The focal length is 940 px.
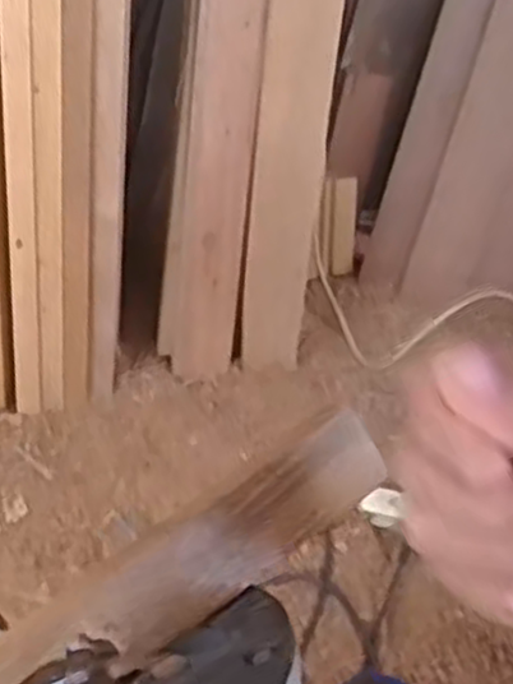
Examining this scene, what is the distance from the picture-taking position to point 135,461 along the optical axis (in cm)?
138.9

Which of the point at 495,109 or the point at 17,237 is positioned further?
the point at 495,109

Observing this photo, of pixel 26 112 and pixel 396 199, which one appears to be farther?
pixel 396 199

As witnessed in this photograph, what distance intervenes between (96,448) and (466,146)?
74.2 cm

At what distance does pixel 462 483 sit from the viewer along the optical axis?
280mm

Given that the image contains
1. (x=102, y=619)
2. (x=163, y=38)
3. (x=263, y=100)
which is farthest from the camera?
(x=163, y=38)

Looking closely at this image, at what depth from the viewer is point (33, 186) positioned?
1.170 m

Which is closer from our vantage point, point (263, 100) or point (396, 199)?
point (263, 100)

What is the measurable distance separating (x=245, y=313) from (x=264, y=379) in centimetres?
11.4

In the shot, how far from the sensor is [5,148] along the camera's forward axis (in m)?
1.135

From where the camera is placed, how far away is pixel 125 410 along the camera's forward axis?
141.1 centimetres

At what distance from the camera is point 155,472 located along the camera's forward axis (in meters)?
1.391

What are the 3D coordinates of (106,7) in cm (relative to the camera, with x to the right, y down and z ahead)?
(-16.9, -38.0, 103.4)

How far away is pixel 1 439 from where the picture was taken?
1.378m

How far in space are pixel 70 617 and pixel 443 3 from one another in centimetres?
128.2

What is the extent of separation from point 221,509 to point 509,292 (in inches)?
49.77

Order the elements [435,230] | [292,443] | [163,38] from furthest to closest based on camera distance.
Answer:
[435,230]
[163,38]
[292,443]

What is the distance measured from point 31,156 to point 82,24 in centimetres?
18.5

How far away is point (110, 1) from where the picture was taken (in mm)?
1031

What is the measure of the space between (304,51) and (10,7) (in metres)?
0.372

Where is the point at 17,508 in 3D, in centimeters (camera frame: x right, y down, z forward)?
(-34.4, 23.9, 133.6)

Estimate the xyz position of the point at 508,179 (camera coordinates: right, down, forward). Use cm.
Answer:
(39.3, -25.6, 149.4)

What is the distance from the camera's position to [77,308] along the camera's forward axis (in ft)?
4.295
